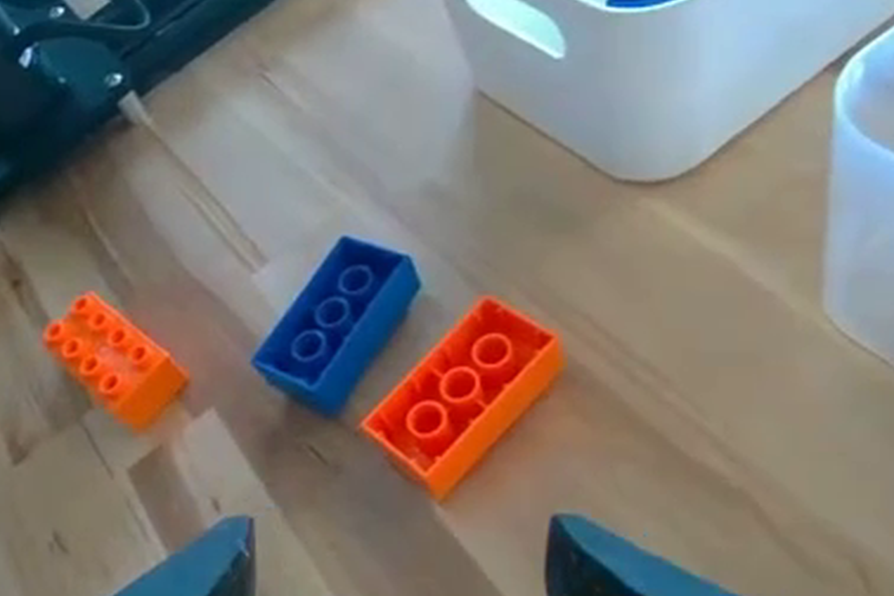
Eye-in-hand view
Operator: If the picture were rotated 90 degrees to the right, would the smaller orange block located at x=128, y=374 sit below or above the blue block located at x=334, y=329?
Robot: above
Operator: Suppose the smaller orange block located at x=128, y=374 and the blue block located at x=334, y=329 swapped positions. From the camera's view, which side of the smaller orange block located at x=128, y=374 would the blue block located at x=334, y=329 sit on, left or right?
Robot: left
